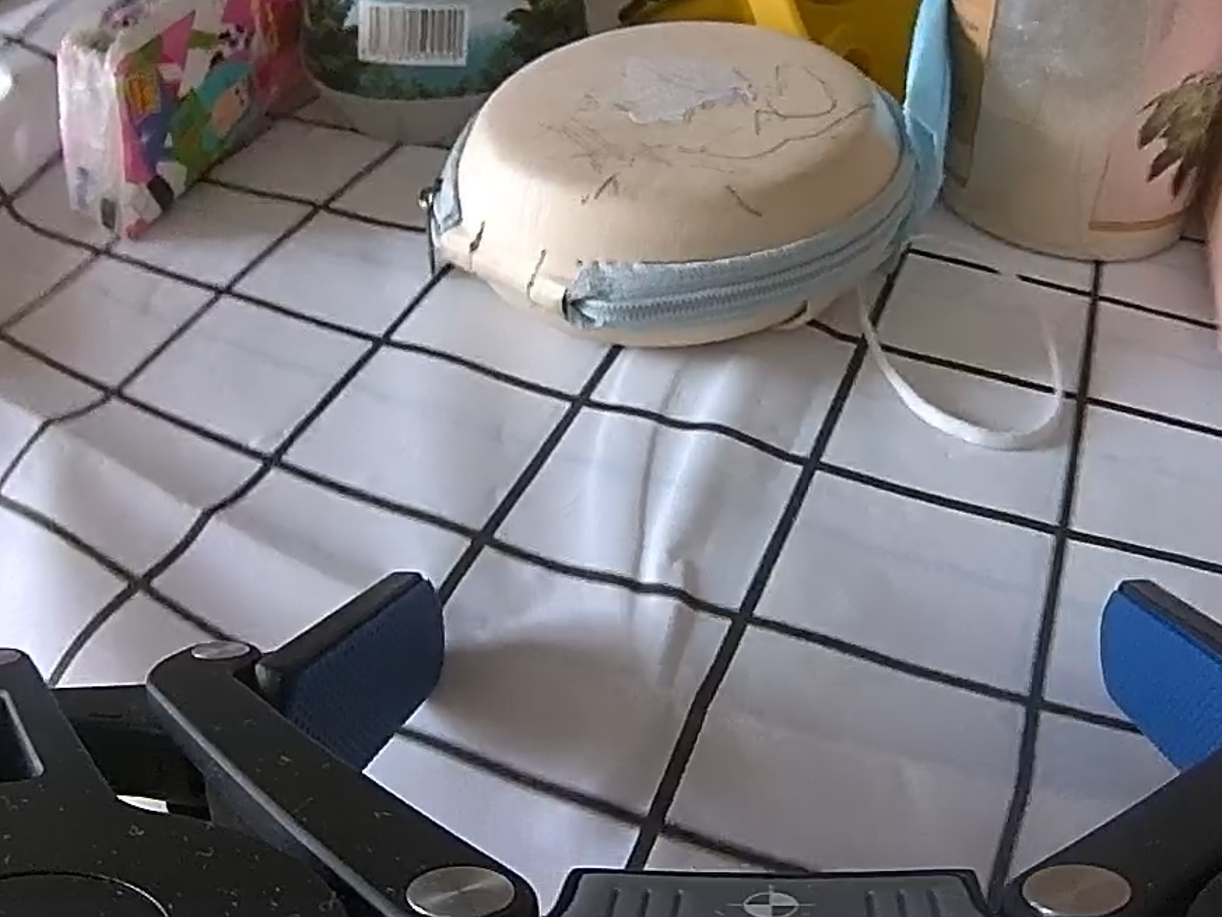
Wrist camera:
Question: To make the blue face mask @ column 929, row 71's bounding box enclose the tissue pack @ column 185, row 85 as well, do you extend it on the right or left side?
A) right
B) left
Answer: B)

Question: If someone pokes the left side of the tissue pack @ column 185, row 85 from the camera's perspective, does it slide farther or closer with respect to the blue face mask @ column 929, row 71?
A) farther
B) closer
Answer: B)

